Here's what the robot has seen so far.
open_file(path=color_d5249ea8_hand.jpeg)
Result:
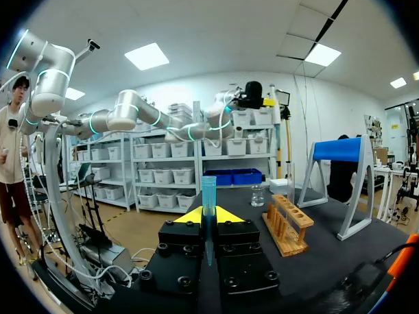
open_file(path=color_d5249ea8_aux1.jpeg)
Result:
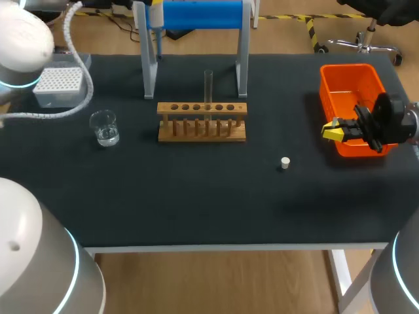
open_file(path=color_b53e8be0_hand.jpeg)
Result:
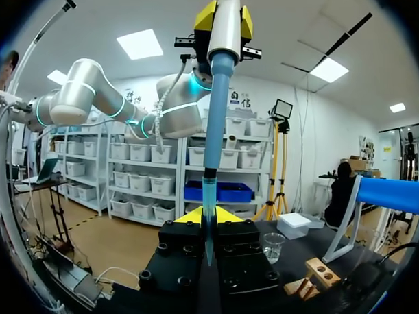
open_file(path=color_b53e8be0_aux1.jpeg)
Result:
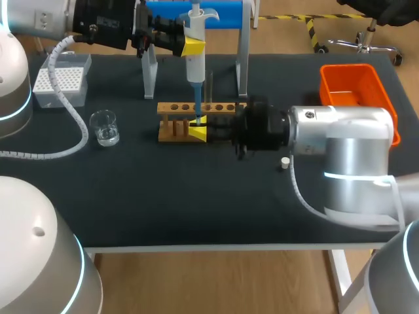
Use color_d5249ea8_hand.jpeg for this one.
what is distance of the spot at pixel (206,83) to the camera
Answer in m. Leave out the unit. 2.6
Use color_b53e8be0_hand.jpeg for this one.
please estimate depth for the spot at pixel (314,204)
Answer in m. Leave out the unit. 2.3
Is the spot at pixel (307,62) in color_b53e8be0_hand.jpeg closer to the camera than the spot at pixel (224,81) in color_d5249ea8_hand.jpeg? yes
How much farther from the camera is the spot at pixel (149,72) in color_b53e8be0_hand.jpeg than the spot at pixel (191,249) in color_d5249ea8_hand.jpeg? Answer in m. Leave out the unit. 2.2
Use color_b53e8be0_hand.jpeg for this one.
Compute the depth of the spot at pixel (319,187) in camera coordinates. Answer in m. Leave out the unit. 2.3
